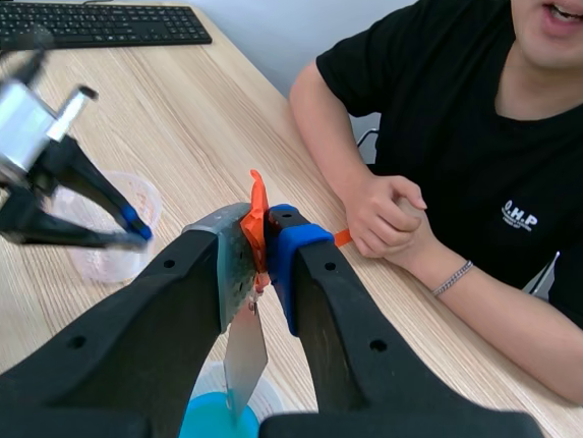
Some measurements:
[request] Need depth of the point at <124, 152> from the camera. Answer in cm. Round it.
[reply] 54 cm
[request] How much distance lies between the point at <561, 33> and the point at <148, 2>, point to point, in cm? Round it.
[reply] 78 cm
[request] How far is the point at <124, 152> located from the point at <300, 63>, in cm? Round it.
[reply] 53 cm
[request] What's the z-distance of the point at <568, 4> from the camera, in cm? Round it.
[reply] 35 cm
